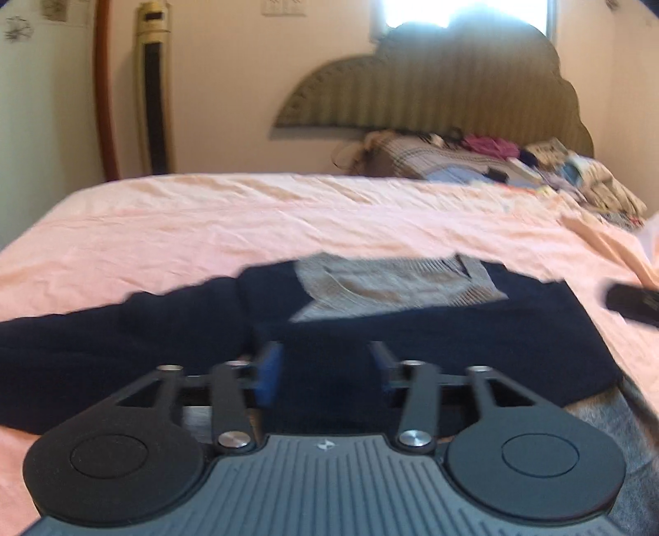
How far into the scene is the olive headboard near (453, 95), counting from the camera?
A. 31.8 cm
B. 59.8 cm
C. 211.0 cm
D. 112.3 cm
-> D
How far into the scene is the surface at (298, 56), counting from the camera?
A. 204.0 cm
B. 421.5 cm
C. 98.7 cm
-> C
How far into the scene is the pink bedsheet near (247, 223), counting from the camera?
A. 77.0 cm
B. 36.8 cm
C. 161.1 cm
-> B
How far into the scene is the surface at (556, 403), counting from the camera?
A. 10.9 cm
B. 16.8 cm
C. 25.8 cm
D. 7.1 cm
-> B
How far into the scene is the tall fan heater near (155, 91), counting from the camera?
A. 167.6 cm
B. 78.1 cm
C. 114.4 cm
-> B
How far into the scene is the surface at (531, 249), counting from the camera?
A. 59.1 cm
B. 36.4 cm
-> B
